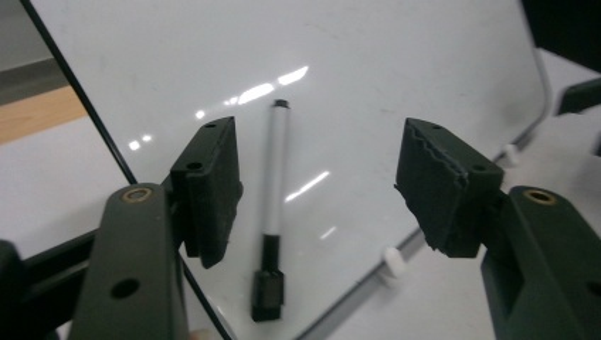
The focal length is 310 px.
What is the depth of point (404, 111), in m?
0.23
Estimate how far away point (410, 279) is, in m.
0.24
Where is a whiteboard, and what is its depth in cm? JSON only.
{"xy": [180, 64], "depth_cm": 15.8}
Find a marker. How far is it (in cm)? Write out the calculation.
Position in the image: (268, 285)
Opposite edges: (266, 320), (284, 101)
Span in pixels = √((284 − 266)² + (320 − 101)²) = 220 px
Actual span ≈ 12.2 cm
Depth = focal length × actual span / span in pixels = 310 × 12.2 / 220 = 17.2 cm
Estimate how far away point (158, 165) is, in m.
0.15
